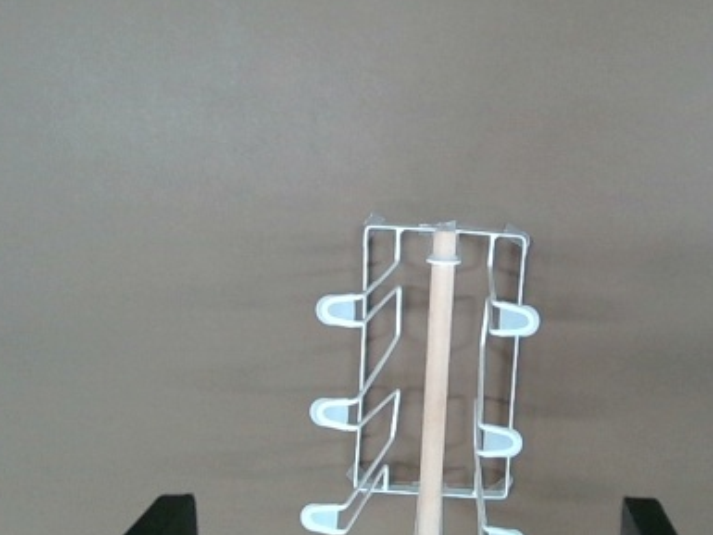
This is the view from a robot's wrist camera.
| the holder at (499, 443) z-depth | 45.0 cm. |
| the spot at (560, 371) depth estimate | 59.4 cm. |
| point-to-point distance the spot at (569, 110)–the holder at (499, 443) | 27.7 cm. |
